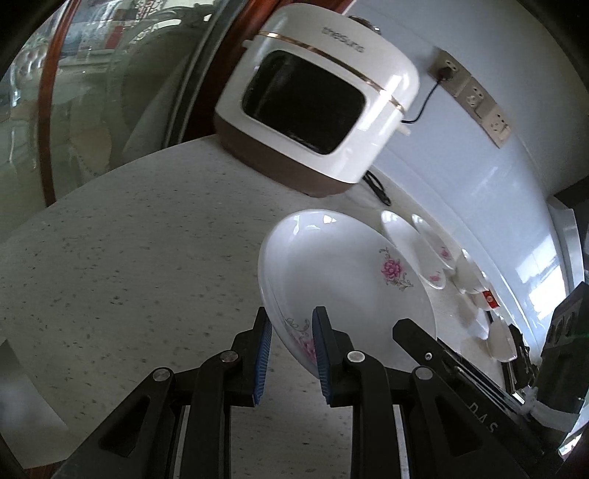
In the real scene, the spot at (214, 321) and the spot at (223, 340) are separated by 13 mm, point to point.
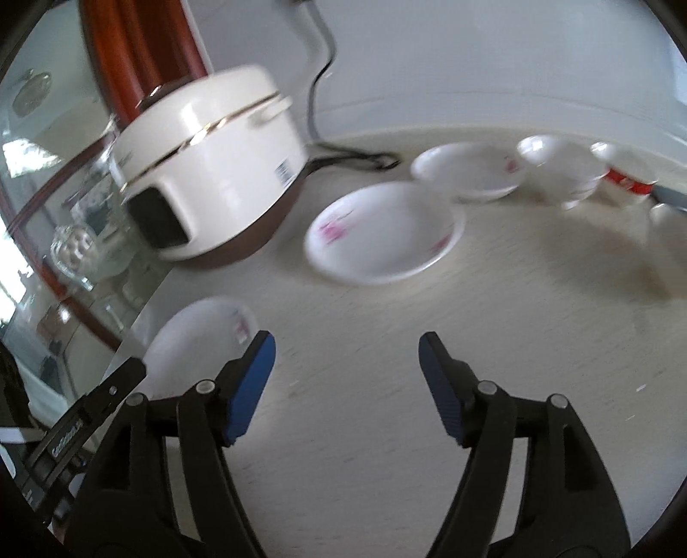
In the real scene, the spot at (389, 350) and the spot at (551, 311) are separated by 125 mm, point to point.
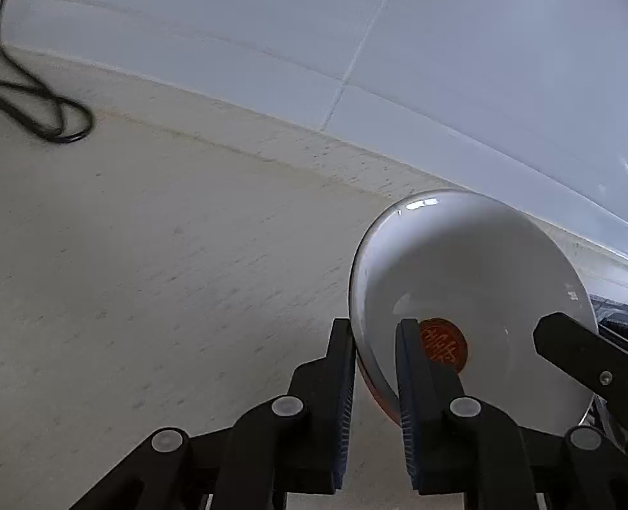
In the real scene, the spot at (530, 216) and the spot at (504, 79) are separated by 190 mm, point to point.
